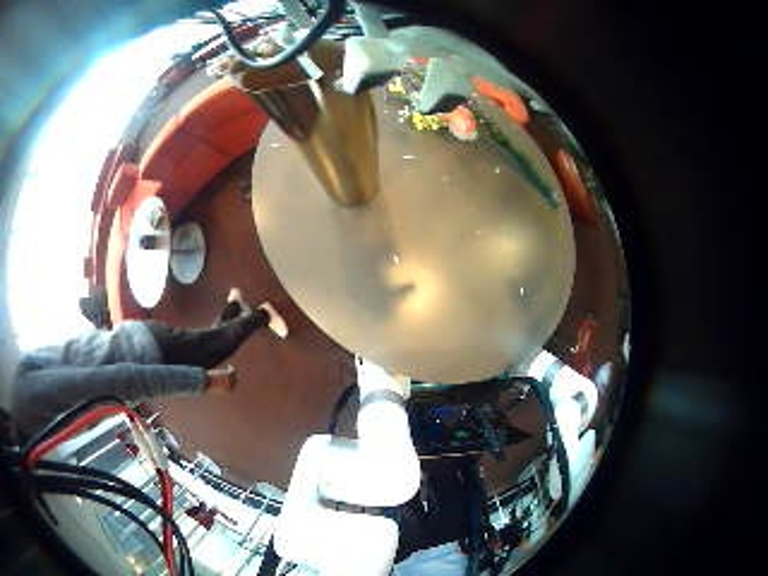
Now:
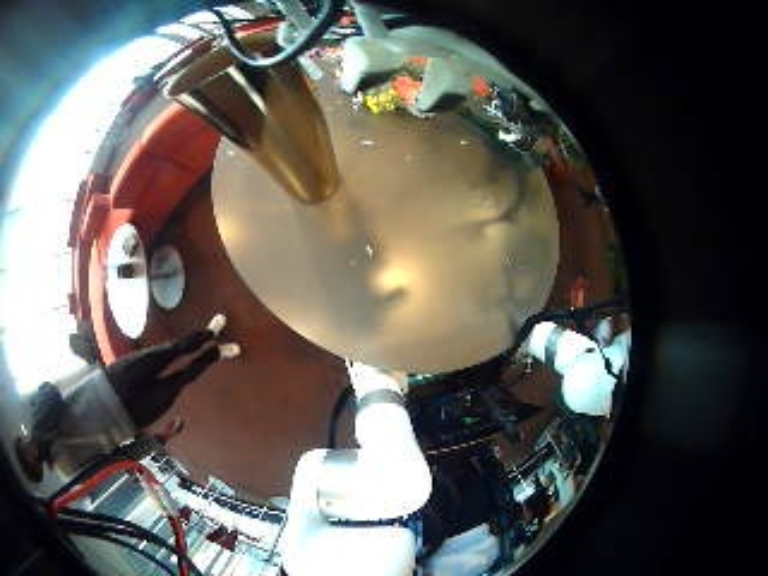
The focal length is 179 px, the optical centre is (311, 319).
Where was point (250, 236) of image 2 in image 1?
[285, 226]
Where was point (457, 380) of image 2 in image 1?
[455, 394]
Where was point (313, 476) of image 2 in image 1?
[316, 457]
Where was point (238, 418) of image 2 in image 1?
[237, 400]
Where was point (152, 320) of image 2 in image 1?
[168, 293]
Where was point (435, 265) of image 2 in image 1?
[453, 281]
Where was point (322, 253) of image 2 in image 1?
[351, 254]
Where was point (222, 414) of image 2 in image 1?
[221, 393]
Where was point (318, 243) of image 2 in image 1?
[348, 244]
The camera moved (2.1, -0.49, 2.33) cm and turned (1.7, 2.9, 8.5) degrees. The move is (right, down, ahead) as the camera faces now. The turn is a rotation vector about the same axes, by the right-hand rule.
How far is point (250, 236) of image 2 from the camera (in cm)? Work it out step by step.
Match in image 1: (285, 226)
Lens distortion: too large to triangulate
Depth ≈ 33.4 cm
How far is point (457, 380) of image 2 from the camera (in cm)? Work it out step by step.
Match in image 1: (455, 394)
Lens distortion: too large to triangulate
Depth ≈ 36.0 cm
